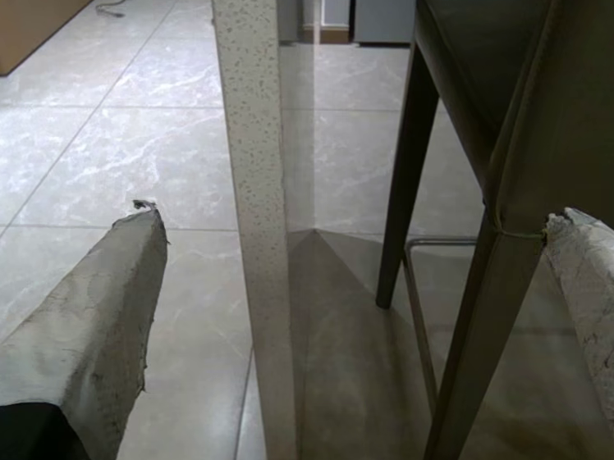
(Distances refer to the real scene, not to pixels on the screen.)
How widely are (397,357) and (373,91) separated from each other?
1.054 m

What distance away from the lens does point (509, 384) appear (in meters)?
0.867

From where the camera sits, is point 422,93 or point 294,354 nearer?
point 294,354

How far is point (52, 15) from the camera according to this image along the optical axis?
2124 millimetres

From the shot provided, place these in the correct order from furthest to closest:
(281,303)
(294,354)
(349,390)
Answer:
(349,390), (294,354), (281,303)

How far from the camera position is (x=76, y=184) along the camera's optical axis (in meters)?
1.325

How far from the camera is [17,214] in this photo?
1.223m

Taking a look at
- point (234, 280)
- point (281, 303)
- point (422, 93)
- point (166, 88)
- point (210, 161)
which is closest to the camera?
point (281, 303)

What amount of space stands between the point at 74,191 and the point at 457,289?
92.4 centimetres

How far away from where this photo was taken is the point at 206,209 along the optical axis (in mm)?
1243

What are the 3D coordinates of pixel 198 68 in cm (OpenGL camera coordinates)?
(-37.7, 55.8, -186.8)

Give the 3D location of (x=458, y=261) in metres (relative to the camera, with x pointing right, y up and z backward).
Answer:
(0.315, -0.067, -1.106)

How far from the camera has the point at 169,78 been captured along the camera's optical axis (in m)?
1.809

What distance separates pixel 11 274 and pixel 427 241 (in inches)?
32.48

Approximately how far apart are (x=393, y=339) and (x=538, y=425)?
26.8 cm

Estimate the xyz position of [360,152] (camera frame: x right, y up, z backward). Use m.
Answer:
(0.144, 0.206, -1.441)

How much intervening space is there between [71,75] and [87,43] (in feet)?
0.949

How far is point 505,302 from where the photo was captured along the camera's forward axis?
411mm

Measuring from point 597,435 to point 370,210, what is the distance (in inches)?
25.47

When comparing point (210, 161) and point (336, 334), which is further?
point (210, 161)

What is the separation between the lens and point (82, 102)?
1668 millimetres

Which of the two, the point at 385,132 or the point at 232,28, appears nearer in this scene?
the point at 232,28

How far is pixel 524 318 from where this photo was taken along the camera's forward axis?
980mm
